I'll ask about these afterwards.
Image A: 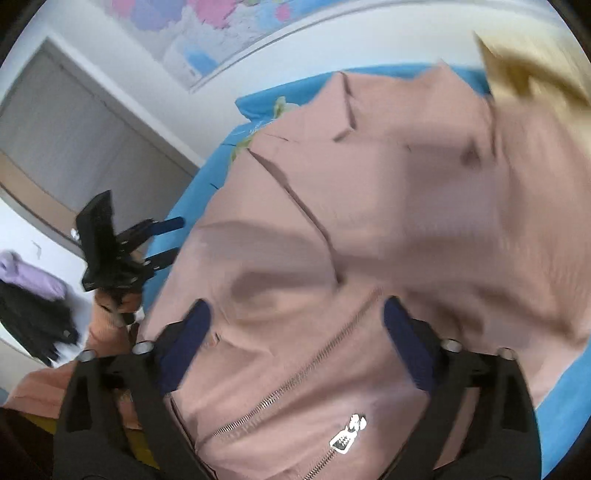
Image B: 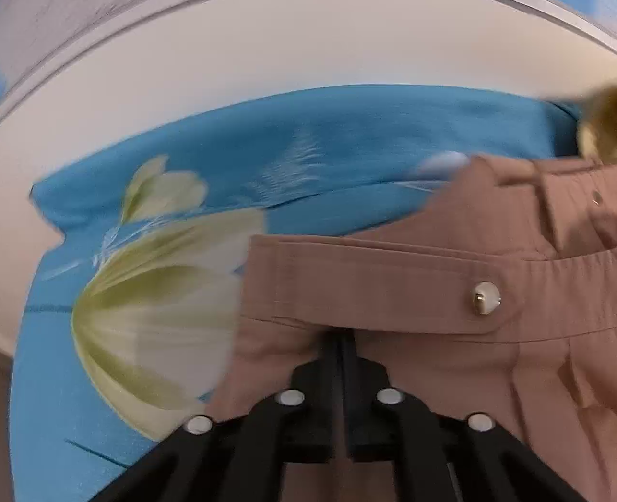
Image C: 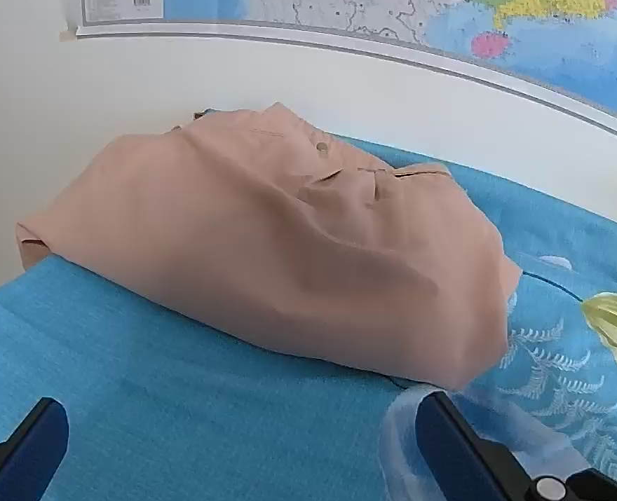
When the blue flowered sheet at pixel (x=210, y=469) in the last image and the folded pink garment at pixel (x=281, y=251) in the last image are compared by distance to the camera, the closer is the blue flowered sheet.
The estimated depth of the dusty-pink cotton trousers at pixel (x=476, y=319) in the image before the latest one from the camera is 4.5in.
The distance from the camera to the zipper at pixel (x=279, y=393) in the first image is 5.7in.
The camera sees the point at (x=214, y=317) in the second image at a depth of 6.4in.
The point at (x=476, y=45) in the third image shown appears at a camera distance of 14.2in.
